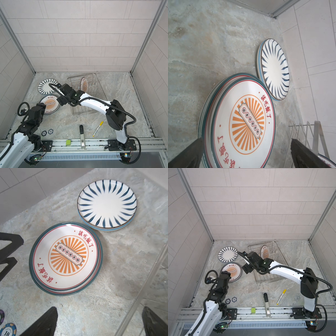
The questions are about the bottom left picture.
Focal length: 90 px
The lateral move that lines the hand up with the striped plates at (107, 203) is 0.041 m right.
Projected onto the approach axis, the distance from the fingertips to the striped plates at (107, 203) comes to 0.319 m.
